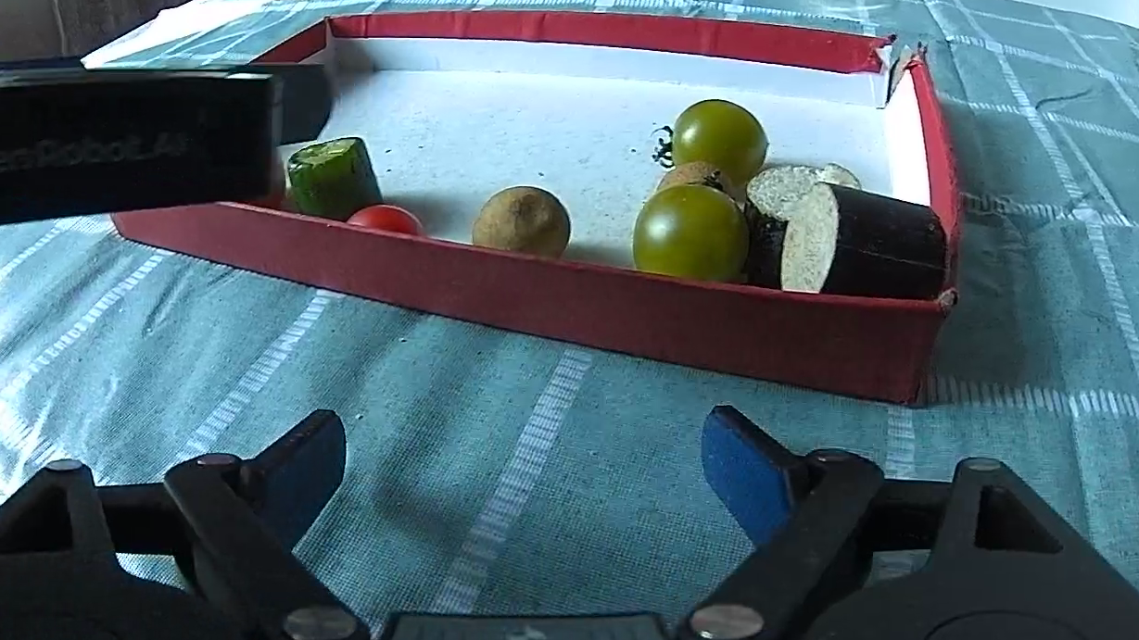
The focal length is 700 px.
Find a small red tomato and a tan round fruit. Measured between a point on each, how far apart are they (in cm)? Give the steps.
Small red tomato: at (380, 220), depth ≈ 21.3 cm
Tan round fruit: at (524, 217), depth ≈ 20.8 cm
Offset across the image ≈ 4.5 cm
Depth offset = 21.3 − 20.8 = 0.5 cm
Total distance = √(offset across the image² + depth offset²) = √(4.5² + 0.5²) = 4.5 cm
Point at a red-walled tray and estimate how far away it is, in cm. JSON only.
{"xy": [848, 346], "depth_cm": 15.4}
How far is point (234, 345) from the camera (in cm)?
20.9
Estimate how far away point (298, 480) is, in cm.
10.4
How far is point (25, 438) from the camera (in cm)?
17.7
